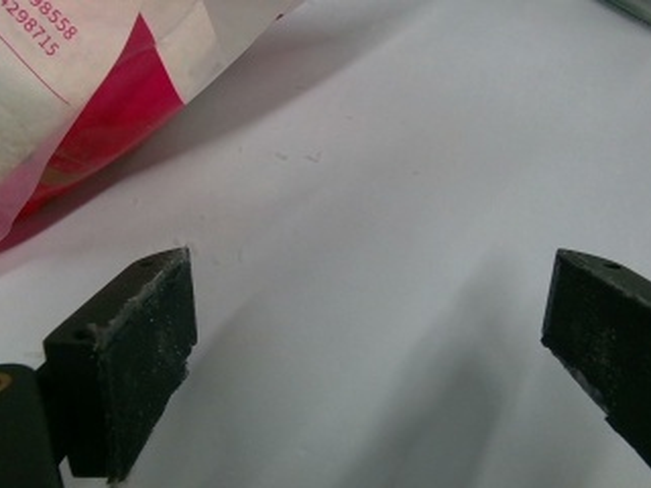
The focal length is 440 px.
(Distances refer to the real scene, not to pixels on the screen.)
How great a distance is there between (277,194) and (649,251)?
0.12 metres

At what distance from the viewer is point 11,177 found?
0.336 ft

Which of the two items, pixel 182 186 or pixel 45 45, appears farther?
pixel 182 186

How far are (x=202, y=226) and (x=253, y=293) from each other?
26mm

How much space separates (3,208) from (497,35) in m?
0.19

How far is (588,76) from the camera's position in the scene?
0.585ft

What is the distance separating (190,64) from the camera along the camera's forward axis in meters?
0.10

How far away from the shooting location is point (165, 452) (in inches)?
3.87

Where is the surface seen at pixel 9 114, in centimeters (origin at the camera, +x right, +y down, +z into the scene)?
(-6.9, -2.8, 9.6)

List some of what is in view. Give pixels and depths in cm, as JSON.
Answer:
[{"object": "pink packet", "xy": [11, 112], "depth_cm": 9.6}]

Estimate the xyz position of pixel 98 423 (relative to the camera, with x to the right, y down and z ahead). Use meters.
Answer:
(-0.033, 0.026, 0.063)

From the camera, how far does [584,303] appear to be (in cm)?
8.2

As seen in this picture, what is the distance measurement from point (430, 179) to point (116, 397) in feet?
0.36

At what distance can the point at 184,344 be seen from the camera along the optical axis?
3.81 inches

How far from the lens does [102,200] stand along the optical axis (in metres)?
0.13

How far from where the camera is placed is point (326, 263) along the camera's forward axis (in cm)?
12.5

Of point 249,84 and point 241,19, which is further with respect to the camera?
point 249,84

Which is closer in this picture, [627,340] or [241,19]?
[627,340]
